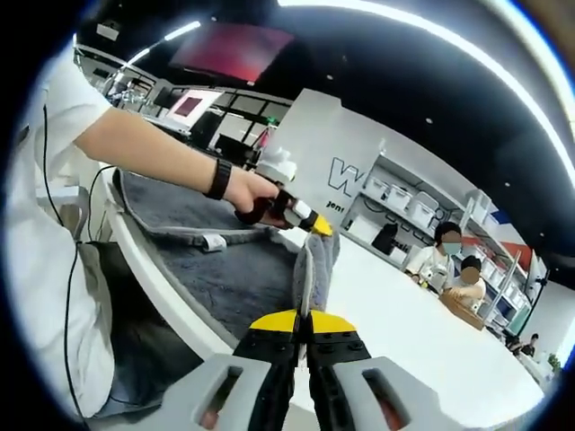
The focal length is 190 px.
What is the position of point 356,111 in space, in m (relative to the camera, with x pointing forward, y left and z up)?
(2.723, -0.983, 1.929)

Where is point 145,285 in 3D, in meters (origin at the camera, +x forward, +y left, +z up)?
(0.127, 0.142, -0.057)

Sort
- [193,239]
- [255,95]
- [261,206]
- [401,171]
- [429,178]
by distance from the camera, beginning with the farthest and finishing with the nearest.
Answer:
[255,95]
[429,178]
[401,171]
[261,206]
[193,239]

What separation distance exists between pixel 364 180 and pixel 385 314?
6.777 feet

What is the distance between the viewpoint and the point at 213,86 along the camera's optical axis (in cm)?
69.2

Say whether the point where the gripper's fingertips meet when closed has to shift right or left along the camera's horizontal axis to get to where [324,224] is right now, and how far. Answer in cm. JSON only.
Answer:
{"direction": "right", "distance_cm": 3.8}

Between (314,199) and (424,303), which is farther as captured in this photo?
(314,199)

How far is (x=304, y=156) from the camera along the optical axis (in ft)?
9.523

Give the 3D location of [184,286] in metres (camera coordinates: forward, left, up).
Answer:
(0.142, 0.103, -0.056)

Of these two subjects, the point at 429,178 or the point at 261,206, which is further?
the point at 429,178

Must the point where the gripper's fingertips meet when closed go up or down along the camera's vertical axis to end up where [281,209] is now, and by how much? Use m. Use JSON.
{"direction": "up", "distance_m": 0.082}

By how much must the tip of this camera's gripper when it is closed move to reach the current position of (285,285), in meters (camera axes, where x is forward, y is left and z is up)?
(0.114, 0.029, -0.026)

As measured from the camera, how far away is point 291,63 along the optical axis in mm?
2187

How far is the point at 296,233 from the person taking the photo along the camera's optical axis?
56.8cm

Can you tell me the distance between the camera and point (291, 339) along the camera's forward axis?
0.076 metres

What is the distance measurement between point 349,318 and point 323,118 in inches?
123.83

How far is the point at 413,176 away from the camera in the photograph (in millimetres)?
2085

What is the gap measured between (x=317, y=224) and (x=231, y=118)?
464.8 cm

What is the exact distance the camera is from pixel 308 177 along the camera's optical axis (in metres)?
2.932

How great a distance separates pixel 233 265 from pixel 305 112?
10.573 ft

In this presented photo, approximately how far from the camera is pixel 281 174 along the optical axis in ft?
1.063

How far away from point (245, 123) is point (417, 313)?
14.759 ft

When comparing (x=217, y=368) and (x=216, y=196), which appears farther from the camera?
(x=216, y=196)

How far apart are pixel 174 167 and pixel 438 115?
2.798 meters

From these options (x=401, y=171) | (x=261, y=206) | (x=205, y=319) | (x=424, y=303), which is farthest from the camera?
(x=401, y=171)

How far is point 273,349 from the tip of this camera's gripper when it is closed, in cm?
6.5

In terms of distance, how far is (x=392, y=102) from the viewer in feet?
6.699
